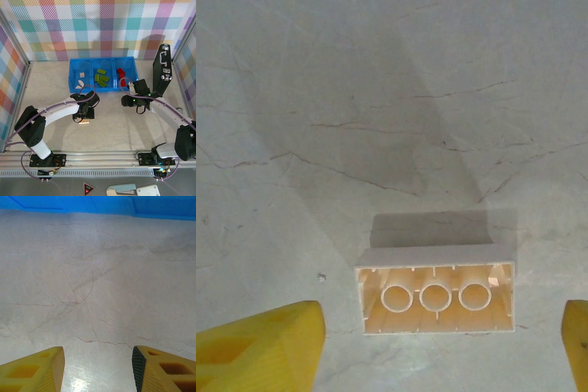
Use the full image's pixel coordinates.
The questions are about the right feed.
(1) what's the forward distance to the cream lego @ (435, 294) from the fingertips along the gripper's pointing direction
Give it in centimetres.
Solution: Still 3.6 cm.
